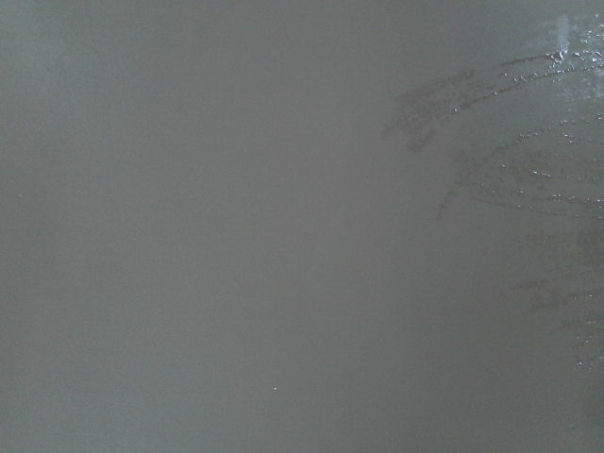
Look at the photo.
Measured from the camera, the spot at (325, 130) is 38.7 cm away.
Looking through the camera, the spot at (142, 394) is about 38.4 cm away.
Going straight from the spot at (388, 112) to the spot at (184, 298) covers 24.2 cm.
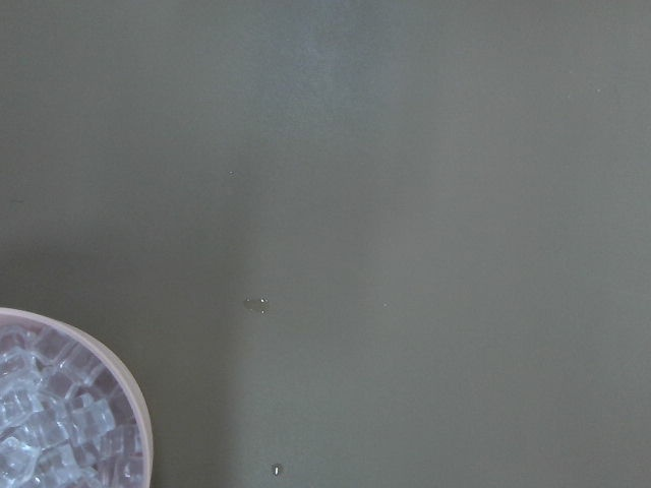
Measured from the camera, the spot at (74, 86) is 40.1 cm away.
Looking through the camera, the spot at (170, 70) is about 41.0 cm away.
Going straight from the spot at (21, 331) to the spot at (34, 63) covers 23.2 cm.
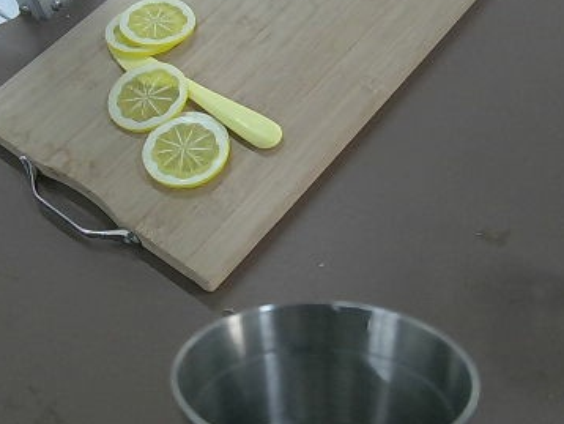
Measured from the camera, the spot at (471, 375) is 17.3 cm away.
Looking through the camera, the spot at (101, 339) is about 44.0 cm away.
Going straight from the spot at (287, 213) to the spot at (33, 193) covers 17.5 cm.
